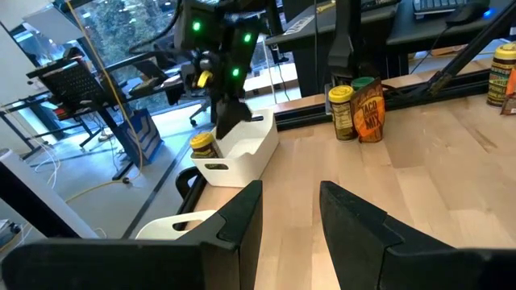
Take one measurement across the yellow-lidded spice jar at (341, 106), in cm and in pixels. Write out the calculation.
Real size ≈ 11.4 cm
Edge pixels: (340, 85), (344, 140)
Apparent size = sqrt((344 - 340)^2 + (140 - 85)^2) = 55 px
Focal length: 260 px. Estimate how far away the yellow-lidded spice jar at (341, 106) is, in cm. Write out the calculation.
Distance = focal length * real size / apparent size = 260 * 11.4 / 55 = 53.9 cm
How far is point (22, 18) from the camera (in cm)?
287.3
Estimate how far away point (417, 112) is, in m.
0.559
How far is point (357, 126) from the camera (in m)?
0.513
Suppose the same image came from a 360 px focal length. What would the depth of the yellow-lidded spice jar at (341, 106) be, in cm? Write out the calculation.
Distance = focal length * real size / apparent size = 360 * 11.4 / 55 = 74.6 cm
